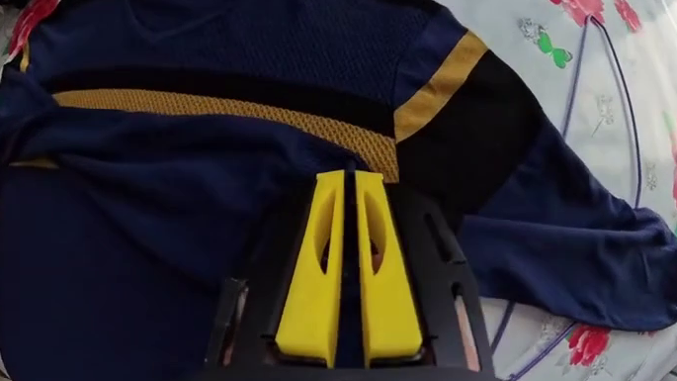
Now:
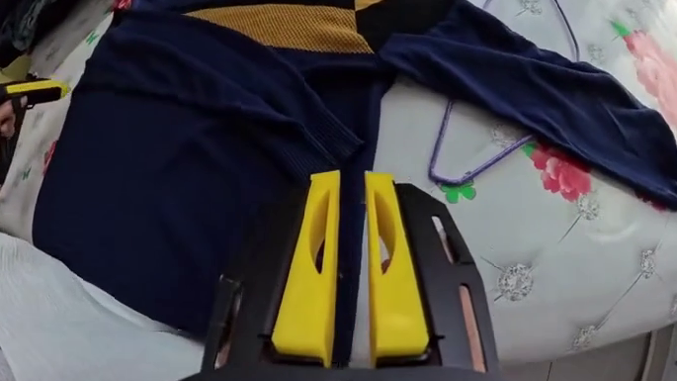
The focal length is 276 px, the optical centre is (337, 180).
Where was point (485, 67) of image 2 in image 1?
[560, 255]
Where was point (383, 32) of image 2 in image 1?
[443, 197]
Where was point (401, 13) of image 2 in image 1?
[466, 147]
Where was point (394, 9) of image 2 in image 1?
[456, 137]
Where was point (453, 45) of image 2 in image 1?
[535, 231]
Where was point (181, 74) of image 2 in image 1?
[115, 252]
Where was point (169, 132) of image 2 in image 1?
[134, 346]
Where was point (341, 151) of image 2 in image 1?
out of view
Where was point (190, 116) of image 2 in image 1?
[157, 337]
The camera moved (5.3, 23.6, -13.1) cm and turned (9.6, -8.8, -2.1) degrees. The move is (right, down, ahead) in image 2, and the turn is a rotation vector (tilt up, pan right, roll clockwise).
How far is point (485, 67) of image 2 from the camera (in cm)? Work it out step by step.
Match in image 1: (560, 255)
Lens distortion: too large to triangulate
Depth by eye ≈ 28.1 cm
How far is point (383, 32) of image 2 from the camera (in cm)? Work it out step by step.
Match in image 1: (443, 197)
Lens distortion: too large to triangulate
Depth by eye ≈ 31.7 cm
